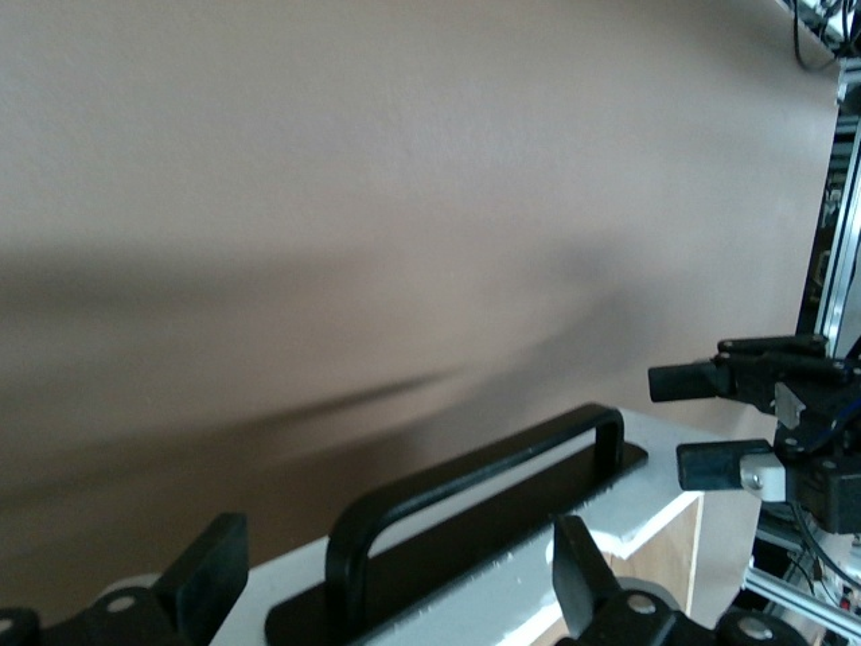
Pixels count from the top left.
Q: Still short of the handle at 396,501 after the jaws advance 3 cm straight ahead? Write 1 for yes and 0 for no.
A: 0
